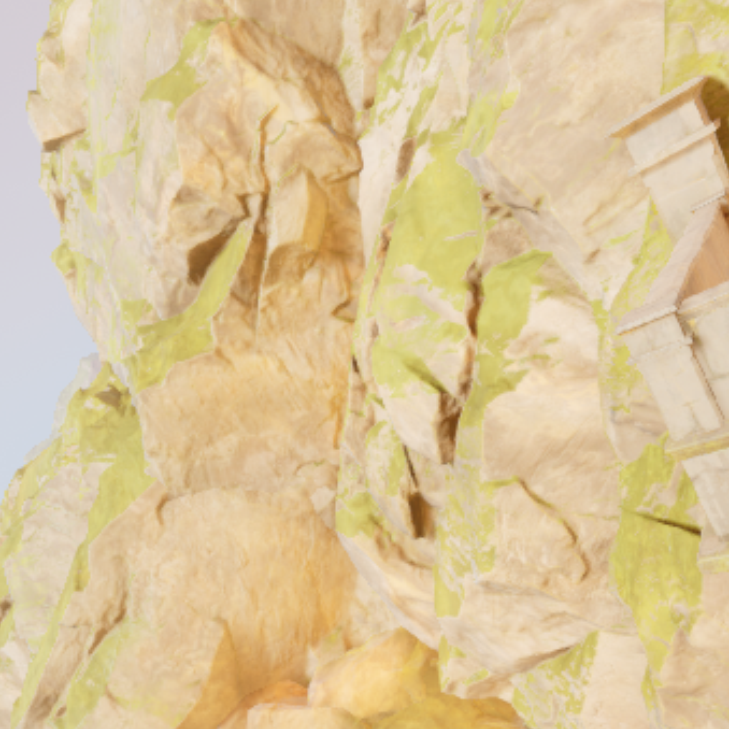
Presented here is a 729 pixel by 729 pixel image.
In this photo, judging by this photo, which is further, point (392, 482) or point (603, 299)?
point (392, 482)

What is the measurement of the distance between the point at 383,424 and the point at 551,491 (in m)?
4.95

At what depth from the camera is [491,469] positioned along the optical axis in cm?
1368

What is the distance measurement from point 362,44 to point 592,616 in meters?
13.8

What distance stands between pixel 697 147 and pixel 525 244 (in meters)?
3.97

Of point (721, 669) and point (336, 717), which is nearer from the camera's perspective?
point (721, 669)

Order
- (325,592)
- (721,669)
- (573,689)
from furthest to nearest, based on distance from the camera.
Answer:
1. (325,592)
2. (573,689)
3. (721,669)

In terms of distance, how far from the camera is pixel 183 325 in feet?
63.2

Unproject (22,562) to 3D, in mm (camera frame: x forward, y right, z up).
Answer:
(21274, -11237, -6510)

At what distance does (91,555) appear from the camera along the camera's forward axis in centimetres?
1896

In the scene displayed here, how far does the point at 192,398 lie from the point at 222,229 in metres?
4.46

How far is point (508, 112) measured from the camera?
42.2 ft

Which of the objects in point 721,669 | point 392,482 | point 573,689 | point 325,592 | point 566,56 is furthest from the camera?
point 325,592

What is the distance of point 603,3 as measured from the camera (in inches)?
488

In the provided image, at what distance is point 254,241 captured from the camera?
17.9 metres

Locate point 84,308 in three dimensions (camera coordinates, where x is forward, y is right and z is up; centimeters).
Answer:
(2811, -1149, 214)

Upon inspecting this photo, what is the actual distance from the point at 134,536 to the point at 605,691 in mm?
12951

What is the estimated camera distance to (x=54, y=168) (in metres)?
28.6

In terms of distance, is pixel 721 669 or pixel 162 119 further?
pixel 162 119

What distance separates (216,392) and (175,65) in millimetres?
7975

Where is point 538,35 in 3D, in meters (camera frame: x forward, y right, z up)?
(12.71, 2.88, 5.42)

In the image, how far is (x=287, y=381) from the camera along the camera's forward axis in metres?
18.6

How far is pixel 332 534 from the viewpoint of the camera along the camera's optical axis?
20.2m
